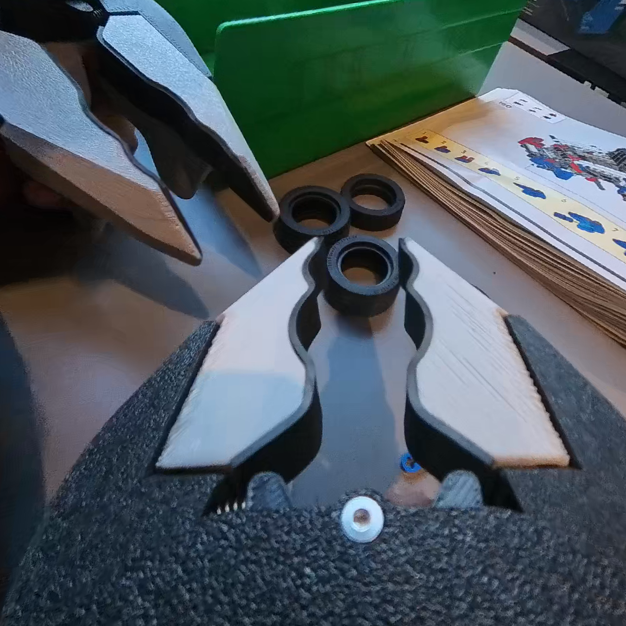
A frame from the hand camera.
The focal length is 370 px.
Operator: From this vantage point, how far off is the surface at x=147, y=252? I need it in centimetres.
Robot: 22.4 centimetres
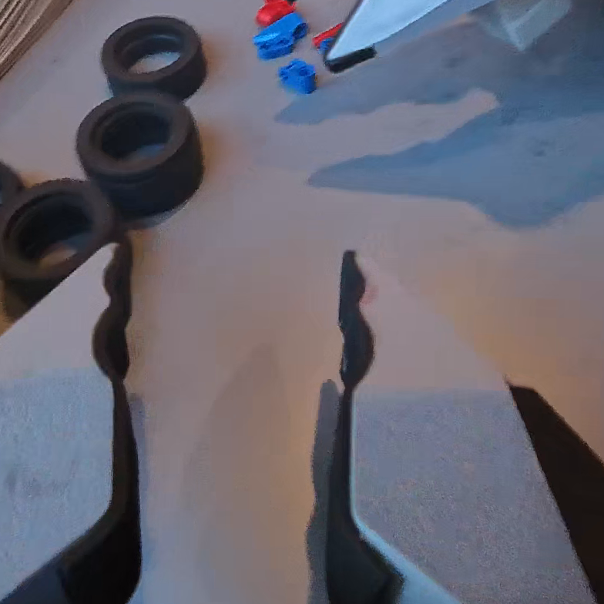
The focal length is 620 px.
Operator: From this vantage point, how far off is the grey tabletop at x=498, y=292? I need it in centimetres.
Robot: 20.0 centimetres
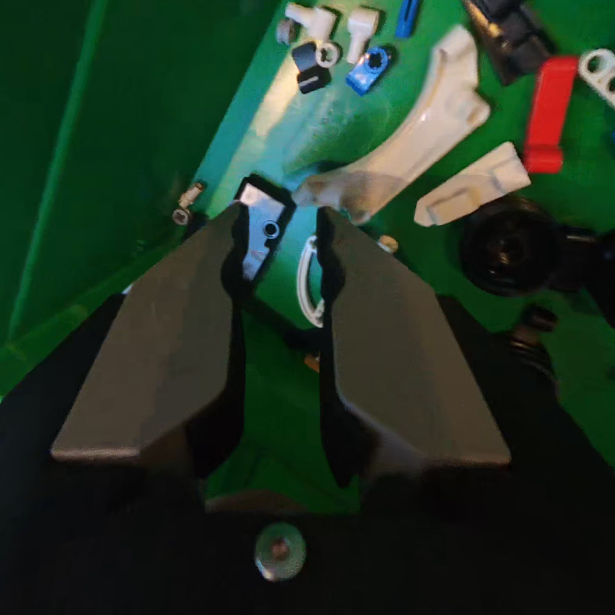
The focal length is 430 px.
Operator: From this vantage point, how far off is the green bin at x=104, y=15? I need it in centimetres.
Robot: 7.7 centimetres
